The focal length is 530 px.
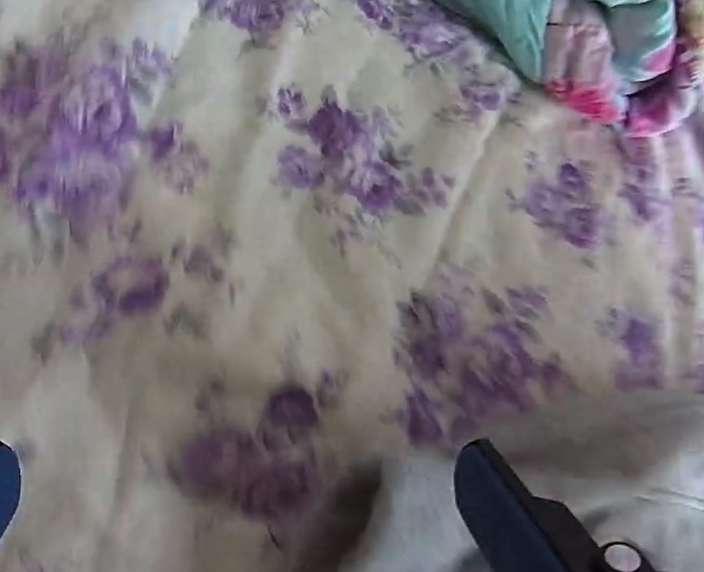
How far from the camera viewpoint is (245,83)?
16.7 centimetres

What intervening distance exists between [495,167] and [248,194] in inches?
4.14

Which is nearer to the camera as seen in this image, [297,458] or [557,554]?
[557,554]

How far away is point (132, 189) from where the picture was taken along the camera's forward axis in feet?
0.467

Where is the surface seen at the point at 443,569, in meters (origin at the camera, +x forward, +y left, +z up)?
(0.132, -0.029, -0.078)

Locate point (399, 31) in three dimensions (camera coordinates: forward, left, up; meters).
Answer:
(0.207, -0.024, 0.106)

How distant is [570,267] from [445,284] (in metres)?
0.067

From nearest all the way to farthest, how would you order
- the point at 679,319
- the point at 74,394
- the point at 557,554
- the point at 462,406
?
the point at 557,554
the point at 74,394
the point at 462,406
the point at 679,319

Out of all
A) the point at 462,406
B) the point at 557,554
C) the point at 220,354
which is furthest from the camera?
the point at 462,406

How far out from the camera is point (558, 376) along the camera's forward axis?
19.4cm

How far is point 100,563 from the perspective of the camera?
0.116 meters

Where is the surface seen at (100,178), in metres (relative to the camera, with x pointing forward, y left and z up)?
(0.138, 0.071, 0.032)

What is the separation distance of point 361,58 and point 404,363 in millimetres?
115

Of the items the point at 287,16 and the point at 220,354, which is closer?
the point at 220,354

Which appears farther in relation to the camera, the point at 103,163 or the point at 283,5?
the point at 283,5

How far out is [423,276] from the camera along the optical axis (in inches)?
7.10

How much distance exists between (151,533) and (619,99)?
0.276m

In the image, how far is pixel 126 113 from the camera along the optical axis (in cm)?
14.6

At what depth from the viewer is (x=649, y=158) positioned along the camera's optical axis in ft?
0.871

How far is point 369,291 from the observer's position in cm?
17.0

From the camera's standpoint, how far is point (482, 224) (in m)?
0.197

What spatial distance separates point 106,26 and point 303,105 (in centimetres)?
7.3

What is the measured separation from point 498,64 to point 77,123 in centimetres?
18.5
